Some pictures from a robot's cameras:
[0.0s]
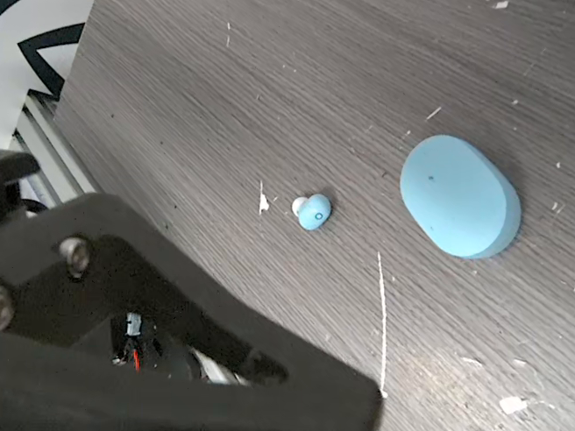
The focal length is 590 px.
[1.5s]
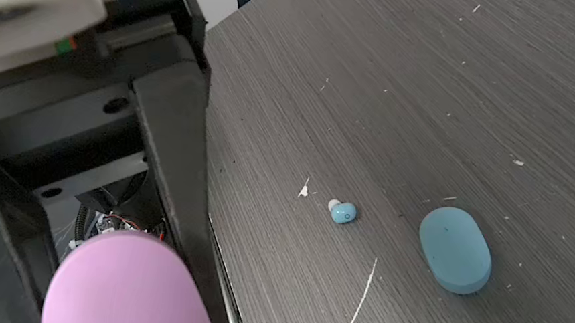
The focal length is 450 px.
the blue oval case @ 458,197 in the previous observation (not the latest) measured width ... 0.043 m
